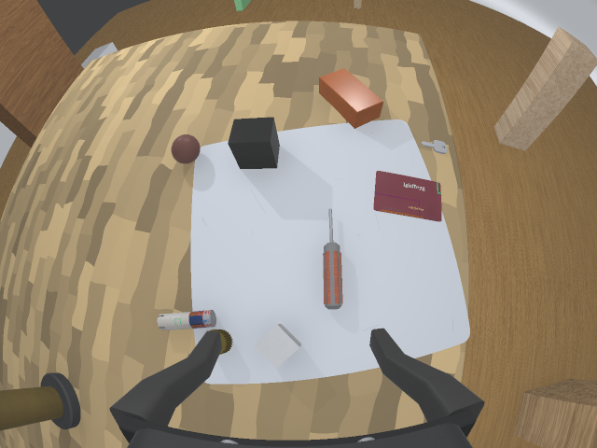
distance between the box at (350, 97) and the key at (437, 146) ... 13.5 centimetres.
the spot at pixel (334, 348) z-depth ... 23.8 centimetres.
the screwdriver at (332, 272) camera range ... 24.9 centimetres.
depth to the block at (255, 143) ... 26.8 centimetres.
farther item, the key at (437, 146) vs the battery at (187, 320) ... The key.
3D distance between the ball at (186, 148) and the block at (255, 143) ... 9.9 centimetres.
